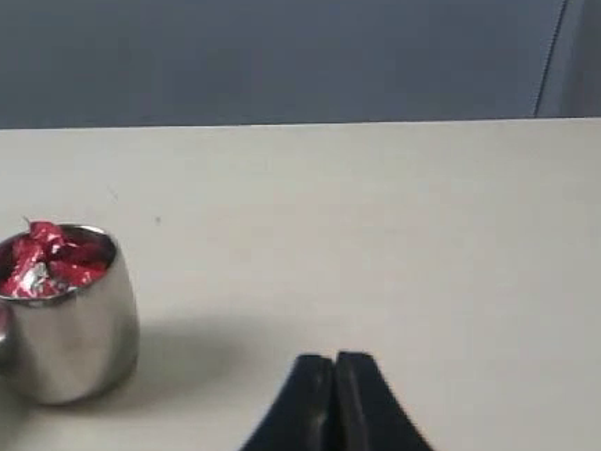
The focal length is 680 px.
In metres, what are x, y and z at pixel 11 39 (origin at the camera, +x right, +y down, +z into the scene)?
(-0.356, -0.230, 0.873)

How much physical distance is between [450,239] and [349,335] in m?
0.136

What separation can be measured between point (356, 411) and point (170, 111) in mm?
886

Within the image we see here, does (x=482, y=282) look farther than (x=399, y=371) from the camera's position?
Yes

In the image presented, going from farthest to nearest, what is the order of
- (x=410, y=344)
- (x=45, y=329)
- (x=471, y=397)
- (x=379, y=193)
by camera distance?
(x=379, y=193)
(x=410, y=344)
(x=471, y=397)
(x=45, y=329)

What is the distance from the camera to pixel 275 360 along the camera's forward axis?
400mm

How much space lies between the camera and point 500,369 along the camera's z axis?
39.1cm

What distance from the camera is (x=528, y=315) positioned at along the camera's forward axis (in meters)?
0.432

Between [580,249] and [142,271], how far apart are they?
1.034 ft

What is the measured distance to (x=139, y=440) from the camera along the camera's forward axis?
35.3 centimetres

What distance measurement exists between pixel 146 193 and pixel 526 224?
307mm

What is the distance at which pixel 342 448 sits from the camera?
3.61 inches

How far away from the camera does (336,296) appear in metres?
0.450

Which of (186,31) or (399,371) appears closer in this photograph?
(399,371)

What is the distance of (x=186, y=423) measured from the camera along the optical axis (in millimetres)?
361

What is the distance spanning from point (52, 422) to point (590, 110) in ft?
2.806

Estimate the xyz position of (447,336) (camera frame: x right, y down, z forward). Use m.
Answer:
(0.090, 0.068, 0.416)

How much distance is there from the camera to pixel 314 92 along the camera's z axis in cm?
94.9

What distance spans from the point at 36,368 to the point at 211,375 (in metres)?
0.092

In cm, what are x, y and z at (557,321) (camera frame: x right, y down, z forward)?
(16.3, 6.1, 42.8)

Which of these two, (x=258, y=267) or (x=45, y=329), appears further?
(x=258, y=267)

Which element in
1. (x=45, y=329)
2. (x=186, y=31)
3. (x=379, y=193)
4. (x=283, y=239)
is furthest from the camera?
(x=186, y=31)

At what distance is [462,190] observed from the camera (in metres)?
0.571
